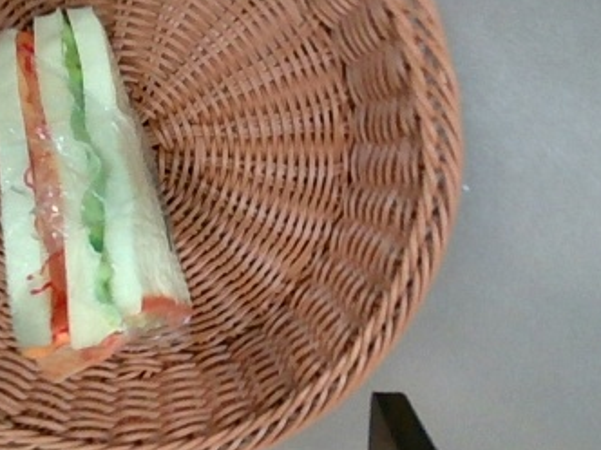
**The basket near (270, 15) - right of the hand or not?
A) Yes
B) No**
A)

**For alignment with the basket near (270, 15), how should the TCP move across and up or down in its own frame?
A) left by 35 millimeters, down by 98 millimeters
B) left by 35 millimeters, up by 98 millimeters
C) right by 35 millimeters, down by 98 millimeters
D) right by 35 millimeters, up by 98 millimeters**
D)

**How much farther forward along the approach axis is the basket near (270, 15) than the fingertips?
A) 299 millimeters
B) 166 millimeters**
B)

